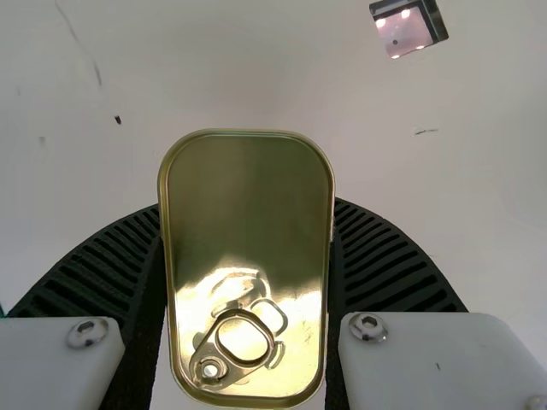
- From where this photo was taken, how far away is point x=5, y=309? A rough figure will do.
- From the lens, point x=5, y=309 is about 247 mm away.
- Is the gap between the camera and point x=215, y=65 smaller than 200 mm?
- no
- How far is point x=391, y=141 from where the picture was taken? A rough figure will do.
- The distance between the lens and point x=391, y=141 is 286 mm.
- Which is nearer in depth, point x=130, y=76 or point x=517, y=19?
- Comparing point x=130, y=76 and point x=517, y=19, the smaller distance from the camera belongs to point x=130, y=76.
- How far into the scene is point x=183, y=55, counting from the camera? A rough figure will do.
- The camera sees point x=183, y=55 at a depth of 268 mm.
